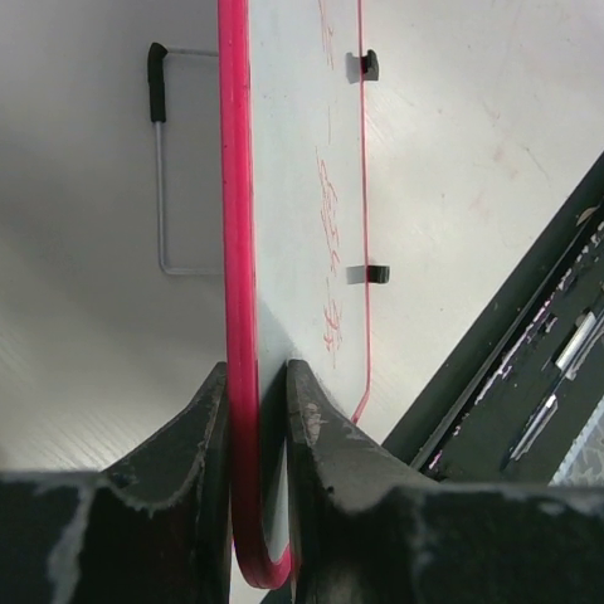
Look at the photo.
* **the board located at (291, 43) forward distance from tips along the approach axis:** 8.0 cm
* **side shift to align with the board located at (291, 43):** Right by 0.9 cm
